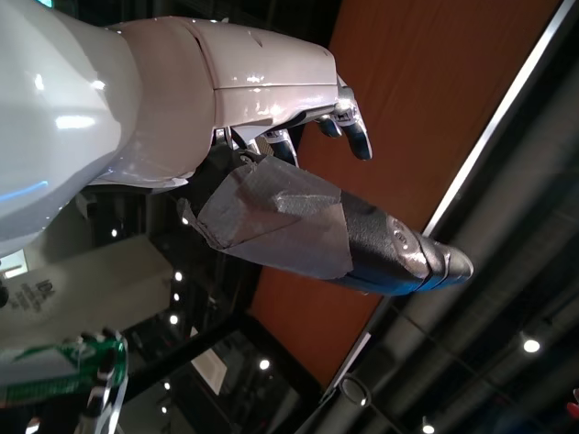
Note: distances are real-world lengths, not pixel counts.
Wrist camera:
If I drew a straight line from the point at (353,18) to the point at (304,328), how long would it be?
~22.4 inches.
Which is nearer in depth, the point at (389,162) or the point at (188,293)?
The point at (389,162).
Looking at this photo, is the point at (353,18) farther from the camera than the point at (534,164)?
No.
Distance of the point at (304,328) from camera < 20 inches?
No.
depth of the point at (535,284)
~99.5 inches.
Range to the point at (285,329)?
~31.6 inches.
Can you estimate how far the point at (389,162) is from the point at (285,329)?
~18.3 inches.
